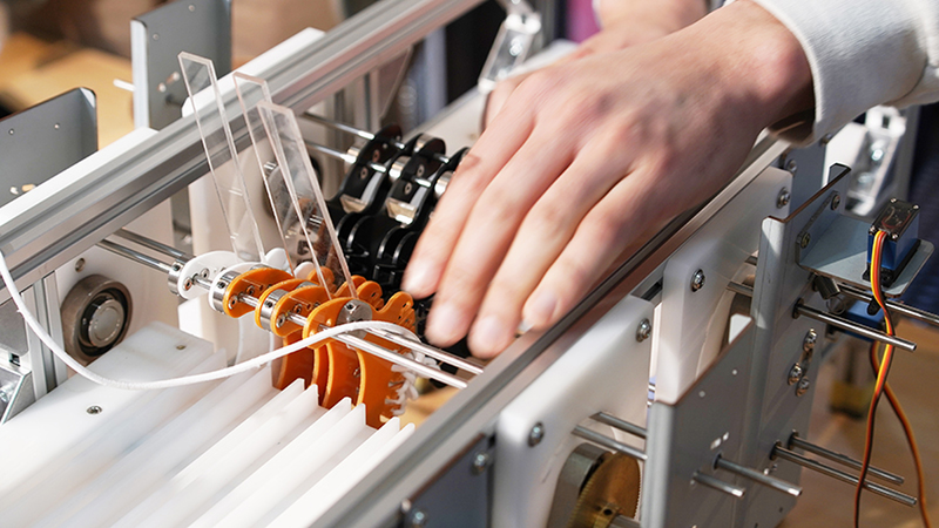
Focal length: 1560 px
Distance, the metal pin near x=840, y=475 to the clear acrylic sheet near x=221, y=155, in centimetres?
27.3
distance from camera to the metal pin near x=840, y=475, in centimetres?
59.5
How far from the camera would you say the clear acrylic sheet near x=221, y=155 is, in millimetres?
624
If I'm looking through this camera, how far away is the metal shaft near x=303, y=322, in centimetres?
58.8
